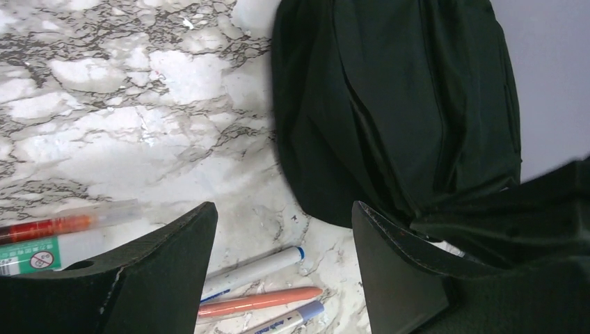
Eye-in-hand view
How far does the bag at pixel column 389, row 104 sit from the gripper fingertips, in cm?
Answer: 22.8
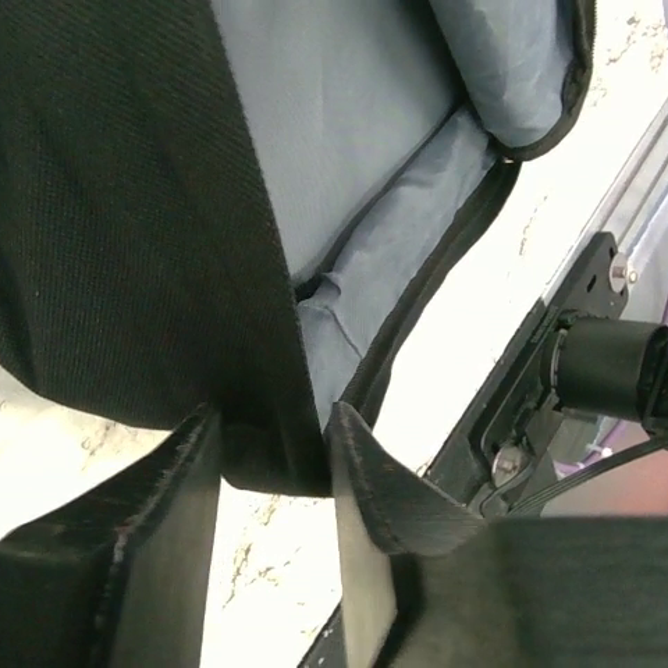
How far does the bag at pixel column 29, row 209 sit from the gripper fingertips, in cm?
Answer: 7.3
